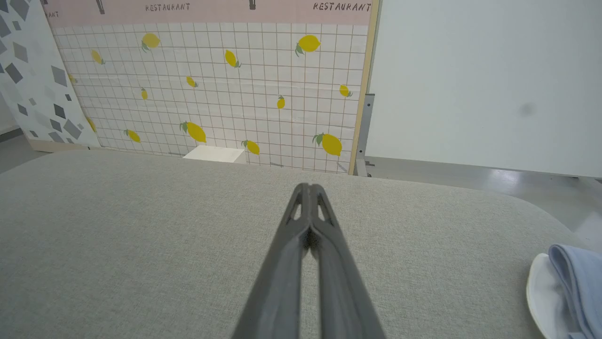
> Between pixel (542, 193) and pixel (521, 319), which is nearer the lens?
pixel (521, 319)
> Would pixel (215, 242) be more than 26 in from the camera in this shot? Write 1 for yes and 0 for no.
0
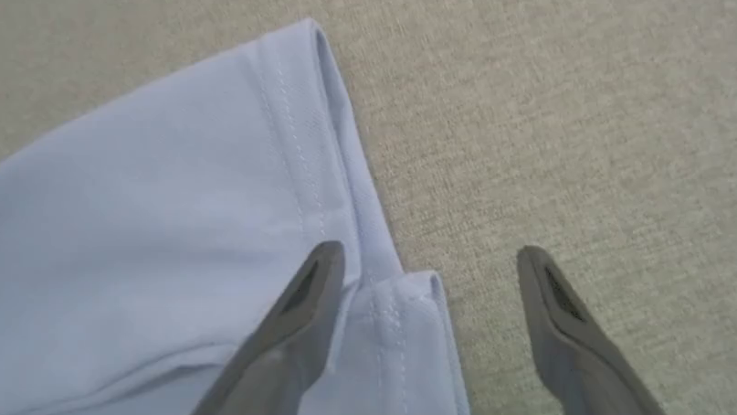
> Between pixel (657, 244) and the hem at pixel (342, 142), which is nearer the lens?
pixel (657, 244)
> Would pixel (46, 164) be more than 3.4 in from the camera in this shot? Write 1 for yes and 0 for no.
1
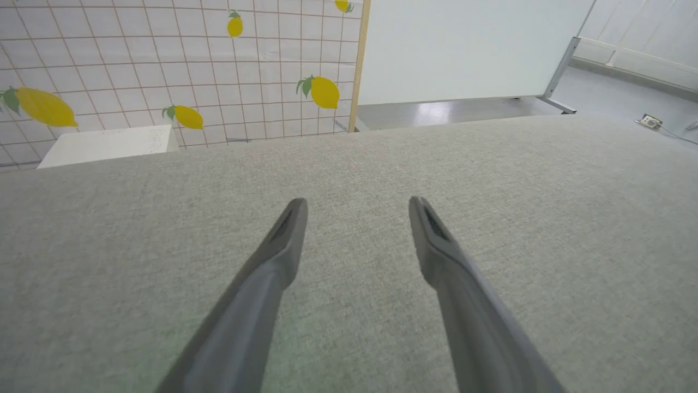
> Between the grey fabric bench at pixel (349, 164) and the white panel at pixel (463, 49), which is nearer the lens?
the grey fabric bench
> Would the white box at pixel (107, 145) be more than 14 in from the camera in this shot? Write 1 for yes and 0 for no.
1
